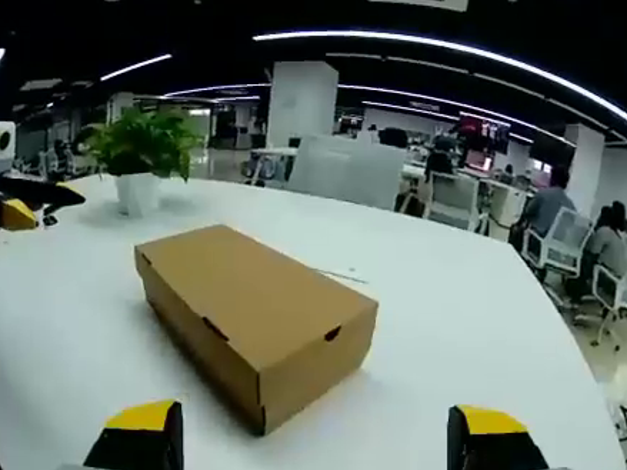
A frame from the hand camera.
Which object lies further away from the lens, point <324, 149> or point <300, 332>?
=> point <324, 149>
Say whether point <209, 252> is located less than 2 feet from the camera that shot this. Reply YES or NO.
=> YES
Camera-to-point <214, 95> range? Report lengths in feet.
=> 18.3 feet
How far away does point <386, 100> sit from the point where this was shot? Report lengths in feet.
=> 18.5 feet
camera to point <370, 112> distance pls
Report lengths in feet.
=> 18.9 feet
